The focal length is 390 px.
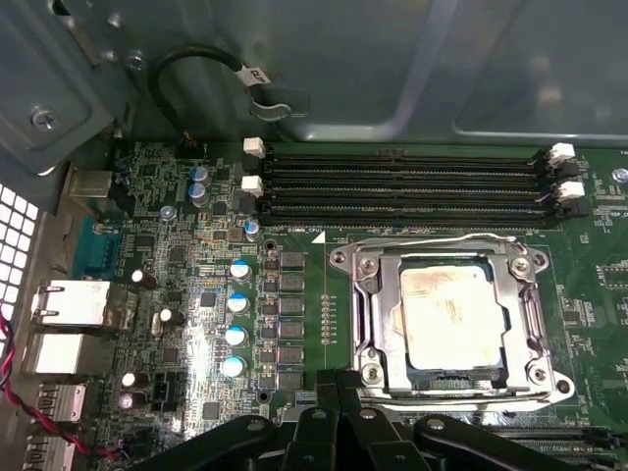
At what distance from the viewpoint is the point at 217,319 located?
0.173m

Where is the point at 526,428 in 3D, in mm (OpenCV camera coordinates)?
(89, 78, 159)

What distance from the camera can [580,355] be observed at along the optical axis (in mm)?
170

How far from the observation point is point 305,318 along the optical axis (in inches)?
6.85

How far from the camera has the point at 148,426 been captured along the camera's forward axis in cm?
15.8

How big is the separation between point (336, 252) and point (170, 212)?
0.269 ft

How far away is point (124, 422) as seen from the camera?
0.518 ft

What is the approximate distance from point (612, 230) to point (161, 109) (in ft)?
0.726

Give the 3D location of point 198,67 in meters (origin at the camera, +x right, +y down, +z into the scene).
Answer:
(-0.046, -0.070, 0.157)

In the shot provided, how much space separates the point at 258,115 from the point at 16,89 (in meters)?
0.097

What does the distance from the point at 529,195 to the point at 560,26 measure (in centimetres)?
7.7

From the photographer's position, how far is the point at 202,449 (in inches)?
3.59

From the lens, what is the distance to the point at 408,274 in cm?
17.2

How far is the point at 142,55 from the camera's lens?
0.493ft

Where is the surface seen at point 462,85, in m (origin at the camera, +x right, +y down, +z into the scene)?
(0.066, -0.067, 0.168)

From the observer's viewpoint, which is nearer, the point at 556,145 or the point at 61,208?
the point at 61,208

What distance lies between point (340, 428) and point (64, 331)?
0.354 feet

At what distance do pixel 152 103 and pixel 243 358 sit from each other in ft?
0.390

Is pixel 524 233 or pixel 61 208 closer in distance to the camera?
pixel 61 208

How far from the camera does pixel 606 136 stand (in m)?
0.199

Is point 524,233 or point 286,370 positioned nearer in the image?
point 286,370
